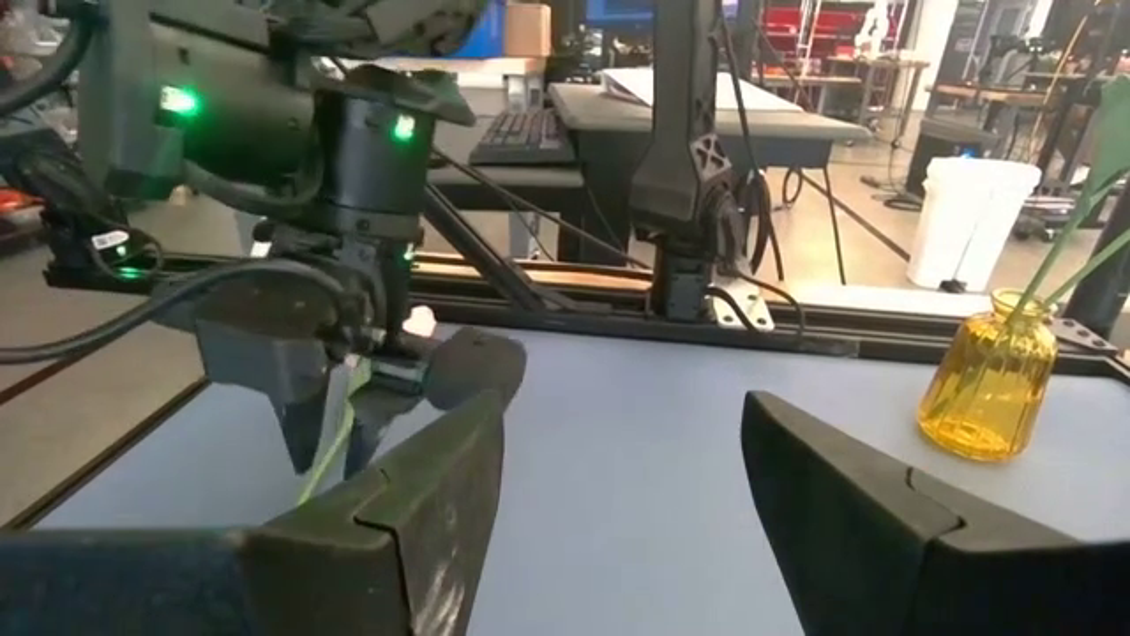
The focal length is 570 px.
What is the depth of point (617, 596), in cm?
28.4
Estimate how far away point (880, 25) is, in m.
4.02
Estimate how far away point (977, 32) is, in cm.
371.1
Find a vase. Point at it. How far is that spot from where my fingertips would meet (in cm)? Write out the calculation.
Where the fingertips would meet: at (628, 416), depth ~ 10.9 cm
Vase: at (979, 408), depth ~ 38.0 cm
Ahead = object depth - fingertip depth = 38.0 - 10.9 = 27.1 cm
Right of the fingertips ~ 26.3 cm
Down from the fingertips ~ 4.2 cm
Total distance = sqrt(ahead**2 + right**2 + down**2) = sqrt(27.1**2 + 26.3**2 + 4.2**2) = 38.0 cm
